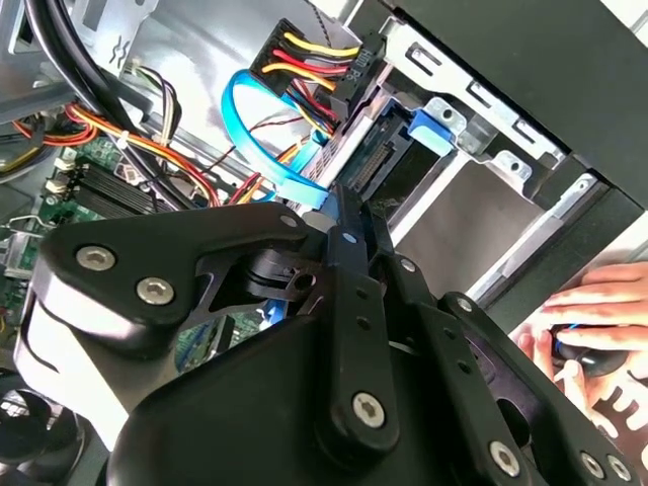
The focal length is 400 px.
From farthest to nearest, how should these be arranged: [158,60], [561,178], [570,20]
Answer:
1. [158,60]
2. [561,178]
3. [570,20]

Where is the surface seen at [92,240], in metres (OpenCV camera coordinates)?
(-0.043, 0.000, 0.074)

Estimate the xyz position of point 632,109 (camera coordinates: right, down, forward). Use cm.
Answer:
(10.4, -4.4, 13.4)

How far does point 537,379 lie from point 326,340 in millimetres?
56

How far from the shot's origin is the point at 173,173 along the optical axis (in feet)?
0.957

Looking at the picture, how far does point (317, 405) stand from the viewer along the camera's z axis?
0.066 meters

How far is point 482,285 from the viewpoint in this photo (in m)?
0.174

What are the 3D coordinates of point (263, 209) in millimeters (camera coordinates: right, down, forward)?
(-16, -9, 111)

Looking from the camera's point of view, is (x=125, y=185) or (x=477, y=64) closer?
(x=477, y=64)

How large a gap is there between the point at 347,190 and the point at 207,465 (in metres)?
0.119

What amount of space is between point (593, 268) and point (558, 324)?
63 mm

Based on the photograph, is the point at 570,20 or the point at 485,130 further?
the point at 485,130

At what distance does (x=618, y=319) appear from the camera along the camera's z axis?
1.124 feet

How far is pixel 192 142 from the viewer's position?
0.314 metres

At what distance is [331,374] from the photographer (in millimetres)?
68

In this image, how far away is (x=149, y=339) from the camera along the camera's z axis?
6.7cm

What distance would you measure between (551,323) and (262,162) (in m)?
0.359

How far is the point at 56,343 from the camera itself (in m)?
0.070

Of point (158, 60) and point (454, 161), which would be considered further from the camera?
point (158, 60)

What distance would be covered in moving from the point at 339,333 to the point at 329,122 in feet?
0.473

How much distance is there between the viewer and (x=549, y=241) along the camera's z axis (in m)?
0.160

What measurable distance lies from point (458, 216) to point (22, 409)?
1.208 feet

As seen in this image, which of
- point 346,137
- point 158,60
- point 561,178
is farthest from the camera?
point 158,60
